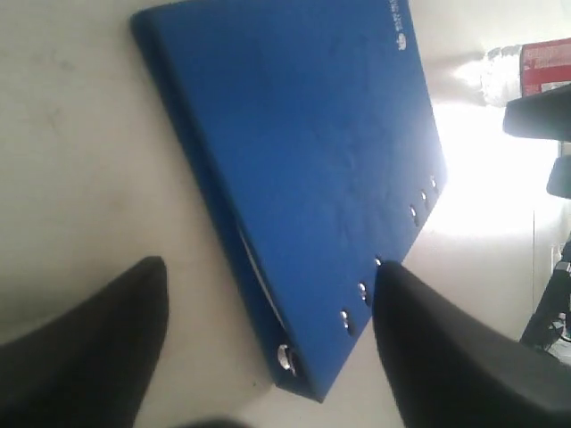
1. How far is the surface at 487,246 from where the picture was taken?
Around 48.1 cm.
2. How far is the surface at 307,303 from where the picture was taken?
Around 16.5 cm.
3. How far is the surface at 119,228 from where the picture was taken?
Around 12.4 cm.
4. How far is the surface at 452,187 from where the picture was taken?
Around 37.7 cm.
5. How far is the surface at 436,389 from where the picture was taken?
Around 8.6 cm.
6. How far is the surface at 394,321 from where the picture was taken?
Around 10.8 cm.
